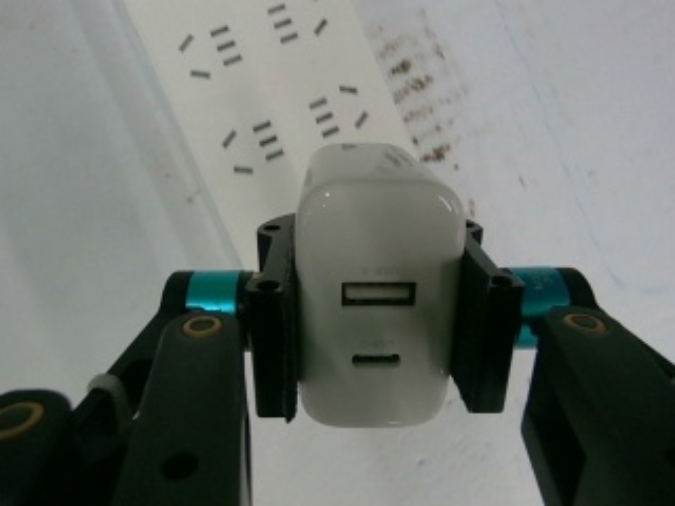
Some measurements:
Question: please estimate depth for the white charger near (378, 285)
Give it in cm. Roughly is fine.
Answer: 9 cm

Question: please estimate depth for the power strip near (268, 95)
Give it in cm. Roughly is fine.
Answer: 19 cm

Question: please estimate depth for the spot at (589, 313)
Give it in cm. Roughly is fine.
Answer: 8 cm

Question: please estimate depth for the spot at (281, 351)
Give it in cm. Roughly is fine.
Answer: 8 cm

